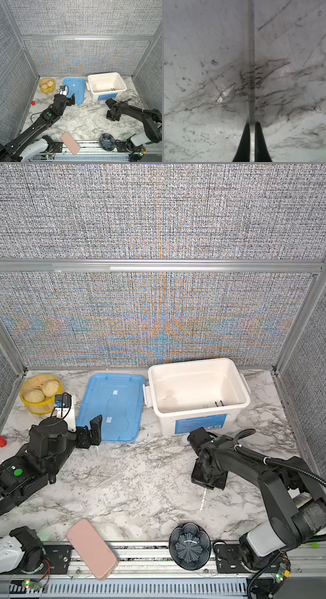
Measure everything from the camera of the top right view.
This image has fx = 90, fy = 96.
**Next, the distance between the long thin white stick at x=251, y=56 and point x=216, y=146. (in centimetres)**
11.1 centimetres.

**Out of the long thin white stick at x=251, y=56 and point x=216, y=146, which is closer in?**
The long thin white stick at x=251, y=56.

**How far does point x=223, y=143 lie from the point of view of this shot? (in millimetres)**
112 millimetres.

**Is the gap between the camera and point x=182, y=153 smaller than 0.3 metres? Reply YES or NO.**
YES.

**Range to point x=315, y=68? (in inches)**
2.6 inches.

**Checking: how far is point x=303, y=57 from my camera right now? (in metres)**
0.063 metres.

